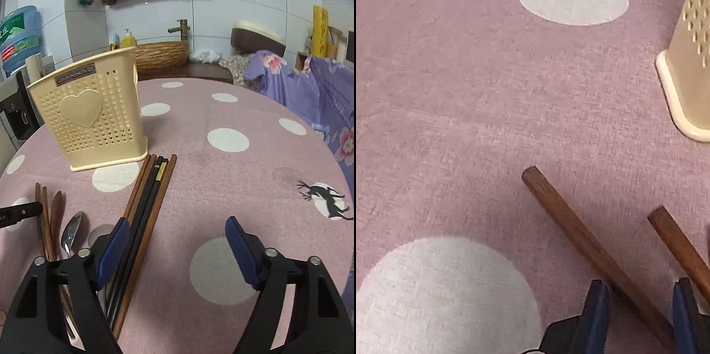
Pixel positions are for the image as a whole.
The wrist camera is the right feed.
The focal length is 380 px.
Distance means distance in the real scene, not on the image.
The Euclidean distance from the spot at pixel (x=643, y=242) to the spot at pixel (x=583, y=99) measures 0.07 m.
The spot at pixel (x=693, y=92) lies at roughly 0.15 m from the camera.
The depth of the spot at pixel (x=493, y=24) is 0.20 m.
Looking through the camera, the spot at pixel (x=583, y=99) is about 0.17 m away.
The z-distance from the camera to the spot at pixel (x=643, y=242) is 0.14 m.
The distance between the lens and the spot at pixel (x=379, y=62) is 0.19 m.
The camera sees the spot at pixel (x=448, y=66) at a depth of 0.18 m.
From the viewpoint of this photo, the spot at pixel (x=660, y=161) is 0.16 m away.
